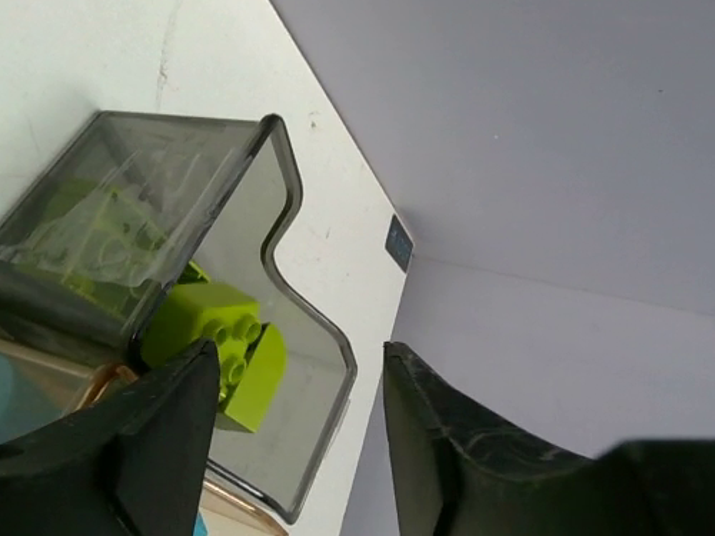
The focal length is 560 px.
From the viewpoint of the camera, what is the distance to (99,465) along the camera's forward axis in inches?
2.73

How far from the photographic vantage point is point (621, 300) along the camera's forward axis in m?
0.62

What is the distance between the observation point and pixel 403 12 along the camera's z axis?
0.25 metres

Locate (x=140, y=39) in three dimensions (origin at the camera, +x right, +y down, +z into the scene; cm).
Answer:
(-7.4, -7.8, 18.9)

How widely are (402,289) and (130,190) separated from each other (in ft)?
1.58

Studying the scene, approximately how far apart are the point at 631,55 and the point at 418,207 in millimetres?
279

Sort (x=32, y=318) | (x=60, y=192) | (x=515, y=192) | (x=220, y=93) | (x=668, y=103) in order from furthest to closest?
(x=515, y=192) → (x=668, y=103) → (x=220, y=93) → (x=60, y=192) → (x=32, y=318)

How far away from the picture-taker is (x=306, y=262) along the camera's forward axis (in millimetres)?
358

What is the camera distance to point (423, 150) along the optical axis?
0.39 meters

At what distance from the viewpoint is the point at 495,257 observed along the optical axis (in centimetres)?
60.5

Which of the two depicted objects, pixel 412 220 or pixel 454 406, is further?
pixel 412 220

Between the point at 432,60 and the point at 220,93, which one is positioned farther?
the point at 432,60

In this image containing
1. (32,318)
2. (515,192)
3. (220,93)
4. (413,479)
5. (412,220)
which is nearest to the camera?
(413,479)

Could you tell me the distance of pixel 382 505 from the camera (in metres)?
0.61

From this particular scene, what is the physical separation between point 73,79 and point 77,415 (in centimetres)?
11.9

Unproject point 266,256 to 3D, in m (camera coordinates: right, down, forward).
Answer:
(-0.035, -0.004, 0.216)

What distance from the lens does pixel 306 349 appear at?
0.27 meters

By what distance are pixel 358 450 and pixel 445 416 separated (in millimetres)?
505

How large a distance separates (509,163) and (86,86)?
0.27 m

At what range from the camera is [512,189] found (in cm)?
41.4

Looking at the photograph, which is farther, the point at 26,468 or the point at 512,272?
the point at 512,272

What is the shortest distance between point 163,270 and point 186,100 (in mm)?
116

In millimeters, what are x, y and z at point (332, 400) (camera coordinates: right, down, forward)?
(-12, 64, 269)
